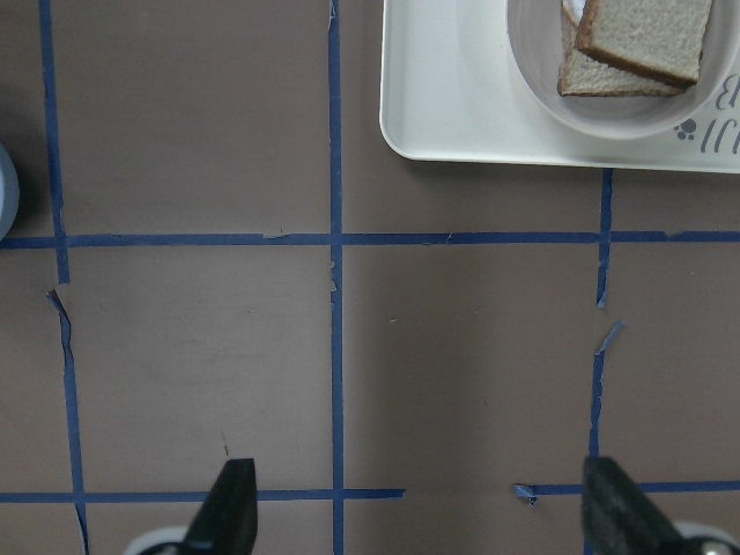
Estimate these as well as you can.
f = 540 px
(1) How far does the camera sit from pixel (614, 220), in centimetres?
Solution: Around 47.5 cm.
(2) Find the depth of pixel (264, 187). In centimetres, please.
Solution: Around 46.7 cm.
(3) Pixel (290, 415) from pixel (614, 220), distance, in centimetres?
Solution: Around 34.0 cm.
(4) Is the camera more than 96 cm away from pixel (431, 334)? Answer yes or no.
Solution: No.
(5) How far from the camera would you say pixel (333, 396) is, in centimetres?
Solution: Around 49.0 cm.
